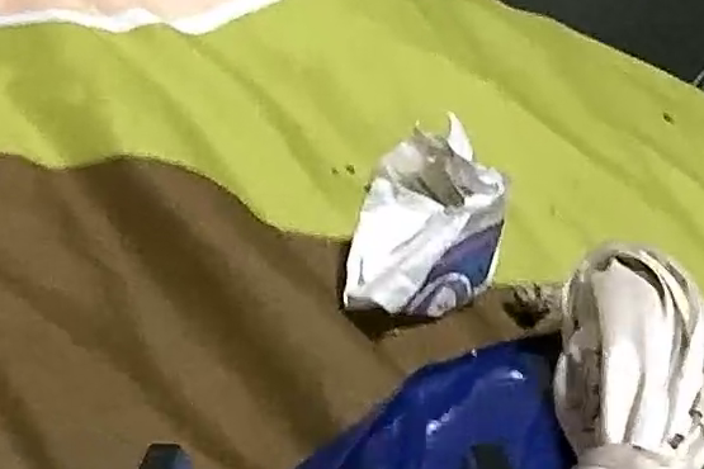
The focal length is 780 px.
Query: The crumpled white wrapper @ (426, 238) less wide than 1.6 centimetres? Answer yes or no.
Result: no
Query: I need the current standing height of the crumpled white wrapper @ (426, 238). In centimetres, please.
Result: approx. 2.0 centimetres
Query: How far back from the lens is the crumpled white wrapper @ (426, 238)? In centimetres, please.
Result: approx. 15.9 centimetres
